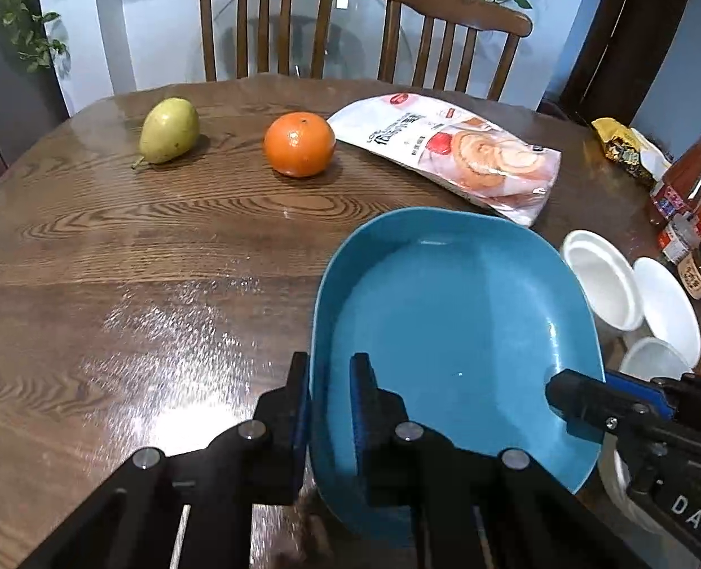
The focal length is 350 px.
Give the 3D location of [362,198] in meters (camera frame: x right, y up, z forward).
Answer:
(0.011, 0.073, 0.287)

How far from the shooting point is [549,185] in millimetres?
252

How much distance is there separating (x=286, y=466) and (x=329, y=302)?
0.063m

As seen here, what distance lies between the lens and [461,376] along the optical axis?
13.6 cm

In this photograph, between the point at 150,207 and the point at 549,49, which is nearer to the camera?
the point at 150,207

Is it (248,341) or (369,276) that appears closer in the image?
(369,276)

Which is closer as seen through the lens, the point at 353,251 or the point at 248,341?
the point at 353,251

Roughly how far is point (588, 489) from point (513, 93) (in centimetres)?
154.6

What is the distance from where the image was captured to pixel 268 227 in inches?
10.06

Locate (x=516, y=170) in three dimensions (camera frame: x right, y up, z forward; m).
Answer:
(0.141, 0.095, 0.258)

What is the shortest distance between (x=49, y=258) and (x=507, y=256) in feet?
1.090

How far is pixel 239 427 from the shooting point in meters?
0.078

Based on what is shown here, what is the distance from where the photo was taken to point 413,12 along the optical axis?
0.906 meters

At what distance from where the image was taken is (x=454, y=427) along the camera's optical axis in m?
0.127

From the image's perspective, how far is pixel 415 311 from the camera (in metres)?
0.142

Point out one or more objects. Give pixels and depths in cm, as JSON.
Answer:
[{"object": "blue plate", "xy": [452, 336], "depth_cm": 14.2}, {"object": "snack bag", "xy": [452, 151], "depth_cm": 27.8}, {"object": "orange", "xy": [299, 144], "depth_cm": 25.6}, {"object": "round table", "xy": [120, 269], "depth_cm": 21.6}, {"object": "chairs", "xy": [392, 32], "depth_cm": 71.1}]

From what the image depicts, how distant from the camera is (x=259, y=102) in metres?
0.362

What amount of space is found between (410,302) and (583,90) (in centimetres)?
364.9
